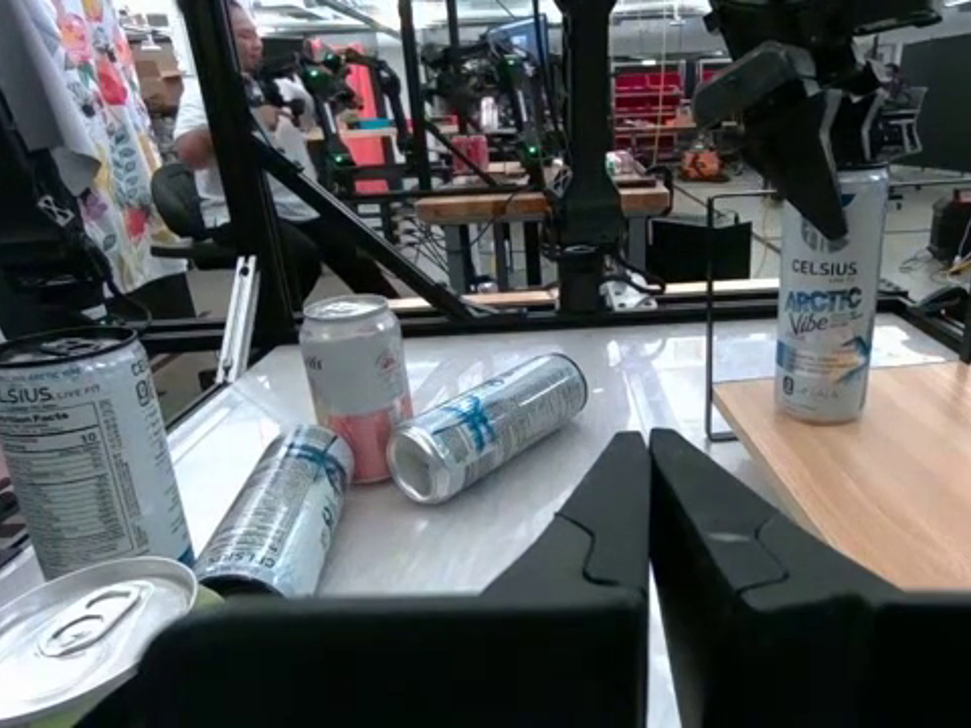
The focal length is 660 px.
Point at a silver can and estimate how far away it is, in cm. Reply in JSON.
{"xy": [266, 549], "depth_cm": 30.9}
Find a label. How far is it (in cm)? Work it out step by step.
Position in the image: (832, 265)
Edges: (781, 290), (877, 300)
Apparent size = √((877 − 781)² + (300 − 290)²) = 97 px
Real size ≈ 5.5 cm
Distance = focal length × real size ÷ apparent size = 660 × 5.5 ÷ 97 = 37.4 cm
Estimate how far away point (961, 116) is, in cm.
359.2
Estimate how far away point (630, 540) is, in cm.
7.1
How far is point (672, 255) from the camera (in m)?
1.993
